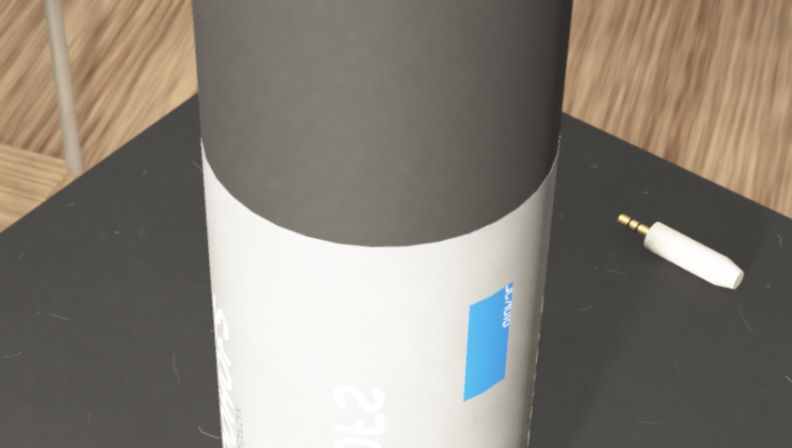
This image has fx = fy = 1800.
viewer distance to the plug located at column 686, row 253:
63 centimeters
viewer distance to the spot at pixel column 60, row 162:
114 centimeters
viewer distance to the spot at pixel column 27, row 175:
113 centimeters
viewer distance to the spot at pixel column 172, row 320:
61 centimeters
